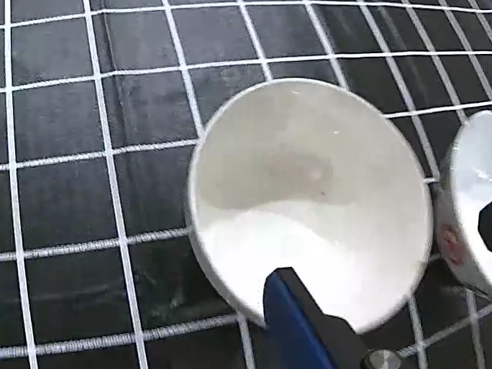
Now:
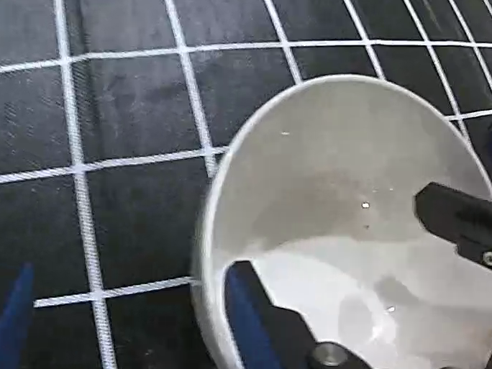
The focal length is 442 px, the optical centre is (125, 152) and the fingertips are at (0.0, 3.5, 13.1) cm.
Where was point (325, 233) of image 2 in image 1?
[289, 197]
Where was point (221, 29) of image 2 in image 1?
[213, 51]
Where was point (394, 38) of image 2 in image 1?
[356, 52]
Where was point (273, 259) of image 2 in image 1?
[250, 217]
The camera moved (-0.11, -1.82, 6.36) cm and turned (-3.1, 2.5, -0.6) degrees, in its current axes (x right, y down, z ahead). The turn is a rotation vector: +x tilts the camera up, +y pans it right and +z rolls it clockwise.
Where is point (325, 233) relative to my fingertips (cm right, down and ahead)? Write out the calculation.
Same point in image 1: (289, 197)
Lens distortion: large, but it mostly cancels out here
Without the rotation = (289, 197) rotated by (3.1, -2.5, 0.6) degrees = (266, 174)
Shift in x = 266 − 325 = -59 px
Pixels from centre = 266 − 125 = 141 px
Depth = (focal length × move right − pixels from centre × move ahead) ÷ shift = (442 × (-0.11) − 141 × 6.36) ÷ (-59) = (-48.62 − 896.76) ÷ (-59) = -945.38 ÷ (-59) = 16.0 cm
Right of the camera ≈ 7.9 cm
Down from the camera ≈ 3.2 cm
From the fingertips = (right, down, depth) − fingertips = (7.9, 3.2, 16.0) − (0.0, 3.5, 13.1) = (7.9, -0.3, 2.9) cm
If I closed now, would that point be between the fingertips? no
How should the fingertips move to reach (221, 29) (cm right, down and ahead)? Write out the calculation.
Same point in image 1: (213, 51)
Lens distortion: small
Without the rotation = (213, 51) rotated by (3.1, -2.5, 0.6) degrees = (195, 27)
Shift in x = 195 − 221 = -26 px
Pixels from centre = 195 − 125 = 70 px
Depth = (focal length × move right − pixels from centre × move ahead) ÷ shift = (442 × (-0.11) − 70 × 6.36) ÷ (-26) = (-48.62 − 445.2) ÷ (-26) = -493.82 ÷ (-26) = 19.0 cm
Right of the camera ≈ 4.3 cm
Down from the camera ≈ -5.5 cm
From the fingertips = (right, down, depth) − fingertips = (4.3, -5.5, 19.0) − (0.0, 3.5, 13.1) = (4.3, -9.0, 5.9) cm
If I closed now, would that point be between the fingertips? no
